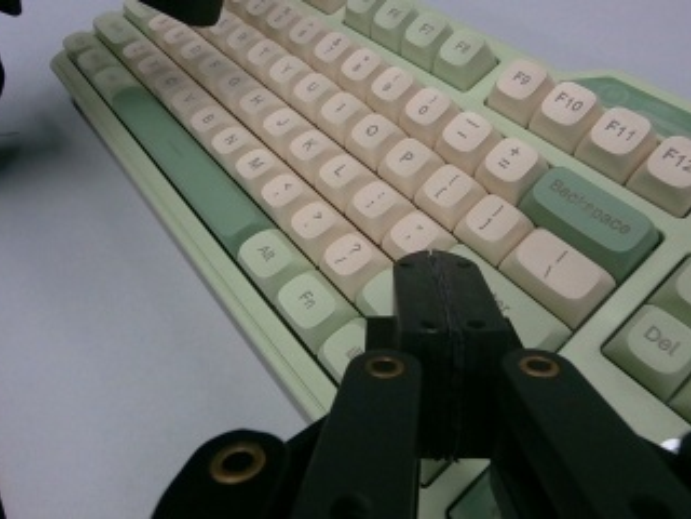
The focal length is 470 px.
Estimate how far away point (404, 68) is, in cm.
18.4
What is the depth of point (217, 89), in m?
0.201
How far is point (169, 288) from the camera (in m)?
0.187
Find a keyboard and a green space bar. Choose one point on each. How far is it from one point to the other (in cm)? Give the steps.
Keyboard: at (337, 135), depth ≈ 17.5 cm
Green space bar: at (229, 213), depth ≈ 16.4 cm
Gap in the image plane ≈ 4.7 cm
Depth gap = 17.5 - 16.4 = 1.1 cm
Distance = √(gap in the image plane² + depth gap²) = √(4.7² + 1.1²) = 4.8 cm
